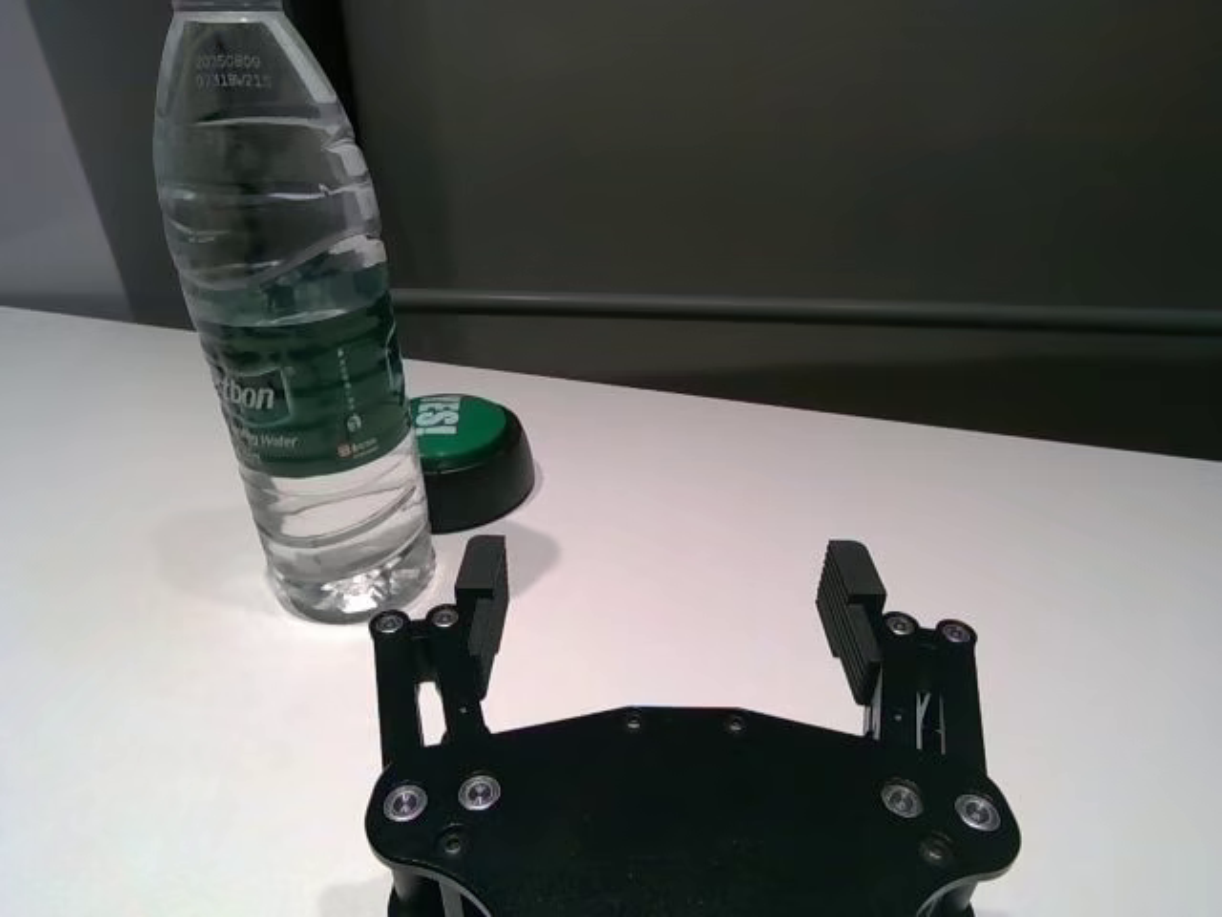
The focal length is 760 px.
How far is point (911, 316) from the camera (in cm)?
67.4
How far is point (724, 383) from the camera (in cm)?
92.0
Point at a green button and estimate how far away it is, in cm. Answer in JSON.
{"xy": [461, 428], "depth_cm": 33.9}
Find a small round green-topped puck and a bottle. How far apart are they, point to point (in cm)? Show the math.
Small round green-topped puck: pixel (478, 463), depth: about 33.2 cm
Bottle: pixel (270, 209), depth: about 20.5 cm
Difference in the image plane: about 7.7 cm
Depth difference = 33.2 - 20.5 = 12.7 cm
Distance = sqrt(difference in the image plane^2 + depth difference^2) = sqrt(7.7^2 + 12.7^2) = 14.9 cm
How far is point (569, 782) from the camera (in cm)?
10.2
